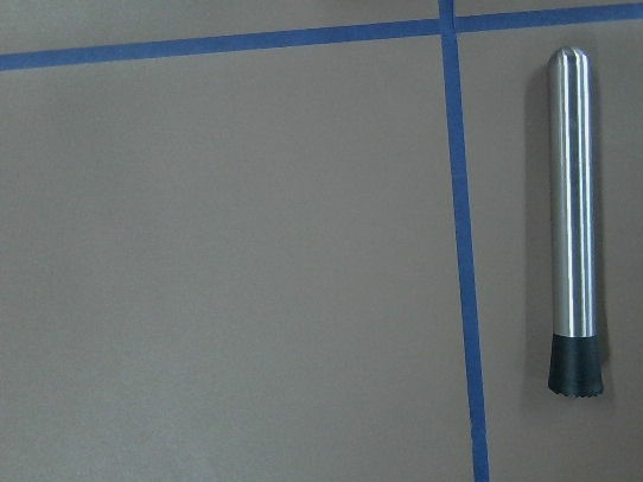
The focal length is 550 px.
<question>Edge to edge, how wide is the steel muddler?
A. 26 millimetres
B. 51 millimetres</question>
<answer>A</answer>
<question>What is the longest dimension of the steel muddler?
A. 126 millimetres
B. 577 millimetres
C. 209 millimetres
D. 347 millimetres</question>
<answer>C</answer>
<question>Looking at this photo, what's the depth of the steel muddler?
A. 478 millimetres
B. 335 millimetres
C. 165 millimetres
D. 235 millimetres</question>
<answer>B</answer>
